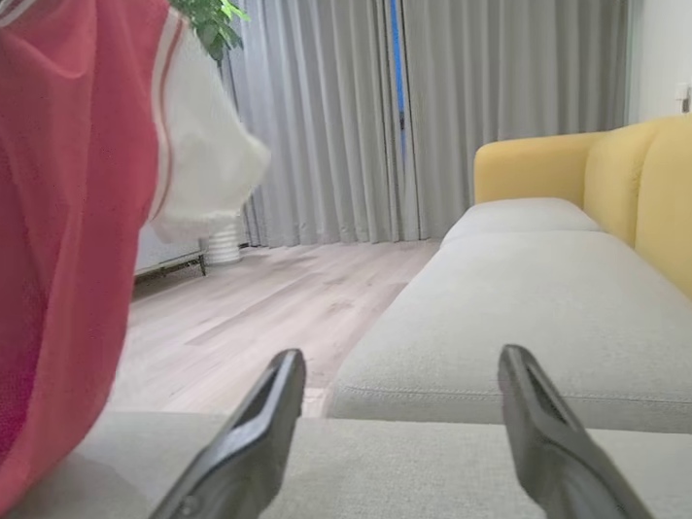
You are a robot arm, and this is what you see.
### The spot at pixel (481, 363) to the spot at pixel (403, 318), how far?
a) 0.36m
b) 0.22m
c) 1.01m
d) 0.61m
b) 0.22m

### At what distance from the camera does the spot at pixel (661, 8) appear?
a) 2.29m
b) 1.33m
a) 2.29m

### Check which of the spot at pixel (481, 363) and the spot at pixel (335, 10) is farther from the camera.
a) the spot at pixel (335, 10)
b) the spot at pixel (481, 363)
a) the spot at pixel (335, 10)

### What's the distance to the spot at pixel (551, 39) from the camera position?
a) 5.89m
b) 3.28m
b) 3.28m

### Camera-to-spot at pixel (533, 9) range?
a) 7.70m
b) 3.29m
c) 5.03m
b) 3.29m

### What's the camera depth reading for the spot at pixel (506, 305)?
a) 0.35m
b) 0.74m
b) 0.74m

